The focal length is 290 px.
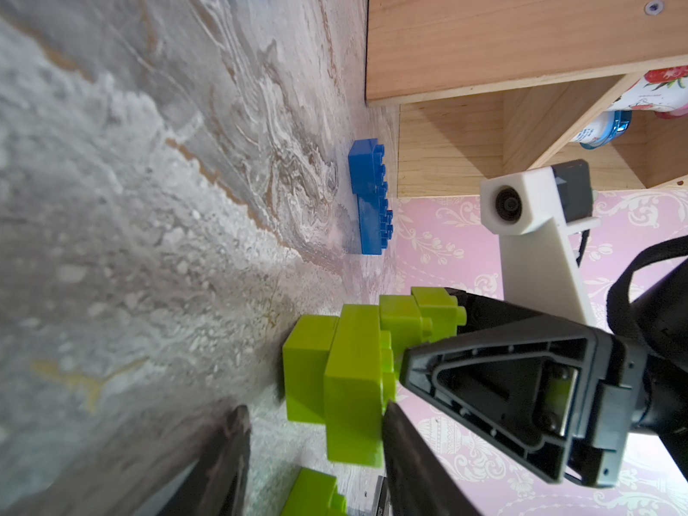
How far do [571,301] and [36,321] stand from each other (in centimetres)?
21.2

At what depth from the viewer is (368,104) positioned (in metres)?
0.286

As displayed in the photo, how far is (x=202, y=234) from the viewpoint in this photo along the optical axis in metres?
0.075

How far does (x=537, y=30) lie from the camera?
0.804 feet

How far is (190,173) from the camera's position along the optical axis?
0.071 metres

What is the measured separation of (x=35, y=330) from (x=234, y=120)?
0.070m

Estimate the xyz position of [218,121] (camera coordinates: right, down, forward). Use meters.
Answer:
(-0.037, -0.037, 0.080)

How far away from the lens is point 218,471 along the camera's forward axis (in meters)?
0.066

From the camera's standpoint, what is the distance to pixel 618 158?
1.809 feet

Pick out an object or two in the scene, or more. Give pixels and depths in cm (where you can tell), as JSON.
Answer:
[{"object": "pink-lidded cup", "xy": [677, 84]}, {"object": "blue-lidded cup", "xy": [602, 130], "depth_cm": 45.7}, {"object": "shelf", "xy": [489, 44], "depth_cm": 25.3}]

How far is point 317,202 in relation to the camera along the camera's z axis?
0.162 meters

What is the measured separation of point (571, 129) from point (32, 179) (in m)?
0.430

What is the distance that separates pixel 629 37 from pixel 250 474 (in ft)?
1.162

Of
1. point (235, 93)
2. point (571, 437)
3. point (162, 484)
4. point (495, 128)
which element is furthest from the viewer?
point (495, 128)

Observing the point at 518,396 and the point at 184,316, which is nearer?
the point at 184,316

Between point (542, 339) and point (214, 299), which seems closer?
point (214, 299)

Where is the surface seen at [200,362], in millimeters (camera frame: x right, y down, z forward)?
(-39, 27, 76)

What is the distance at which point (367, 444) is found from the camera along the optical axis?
0.322 ft
